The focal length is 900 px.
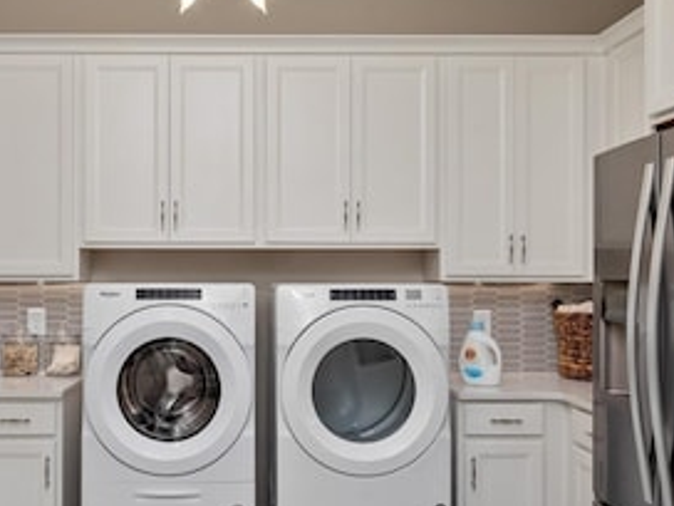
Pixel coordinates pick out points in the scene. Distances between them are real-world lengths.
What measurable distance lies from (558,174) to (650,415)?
5.82 feet

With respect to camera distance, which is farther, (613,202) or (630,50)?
(630,50)

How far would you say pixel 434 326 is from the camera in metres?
3.31

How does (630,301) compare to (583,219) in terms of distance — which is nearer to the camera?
(630,301)

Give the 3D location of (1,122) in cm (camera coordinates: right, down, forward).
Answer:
(-138, -53, 360)

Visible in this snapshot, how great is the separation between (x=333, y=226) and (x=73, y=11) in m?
1.54

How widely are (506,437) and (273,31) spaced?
2.01 metres

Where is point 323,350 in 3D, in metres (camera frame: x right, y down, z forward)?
(-0.06, 0.35, 3.24)

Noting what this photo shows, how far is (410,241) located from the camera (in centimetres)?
380

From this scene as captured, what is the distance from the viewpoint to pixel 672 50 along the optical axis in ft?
9.06

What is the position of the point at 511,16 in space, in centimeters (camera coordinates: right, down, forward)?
(76, -105, 420)

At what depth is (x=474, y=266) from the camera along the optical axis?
150 inches

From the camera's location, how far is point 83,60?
3.66 meters

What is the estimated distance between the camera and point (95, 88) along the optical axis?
144 inches

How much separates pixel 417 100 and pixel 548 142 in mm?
568

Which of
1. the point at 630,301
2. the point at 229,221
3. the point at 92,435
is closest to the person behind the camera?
the point at 630,301

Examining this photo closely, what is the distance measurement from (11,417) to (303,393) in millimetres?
1119

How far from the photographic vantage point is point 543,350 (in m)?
4.19

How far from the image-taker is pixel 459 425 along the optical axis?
11.5 ft

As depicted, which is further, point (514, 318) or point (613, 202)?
point (514, 318)

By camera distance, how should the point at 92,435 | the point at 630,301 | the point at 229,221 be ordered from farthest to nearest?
1. the point at 229,221
2. the point at 92,435
3. the point at 630,301

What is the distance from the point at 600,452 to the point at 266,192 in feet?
5.57

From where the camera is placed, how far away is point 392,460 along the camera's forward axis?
323cm
